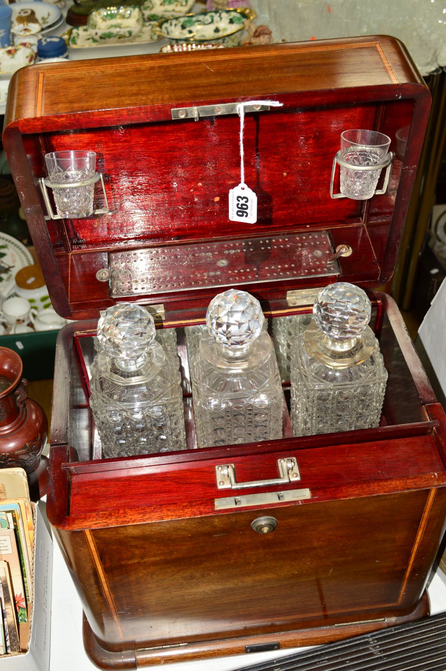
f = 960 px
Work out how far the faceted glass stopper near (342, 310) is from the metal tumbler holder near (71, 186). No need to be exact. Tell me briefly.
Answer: Just about 318 mm.
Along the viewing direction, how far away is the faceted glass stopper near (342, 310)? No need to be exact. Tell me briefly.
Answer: Its depth is about 1028 mm.
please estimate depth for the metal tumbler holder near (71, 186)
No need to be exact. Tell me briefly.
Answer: It's roughly 1026 mm from the lens.
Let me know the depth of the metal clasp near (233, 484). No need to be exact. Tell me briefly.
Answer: About 956 mm.
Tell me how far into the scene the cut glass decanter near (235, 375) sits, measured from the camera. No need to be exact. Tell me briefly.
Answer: The depth is 1058 mm.
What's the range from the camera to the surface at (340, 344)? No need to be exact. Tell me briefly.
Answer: The camera is 1049 mm from the surface at (340, 344).
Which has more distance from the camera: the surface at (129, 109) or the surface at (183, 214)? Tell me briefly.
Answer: The surface at (183, 214) is deeper.
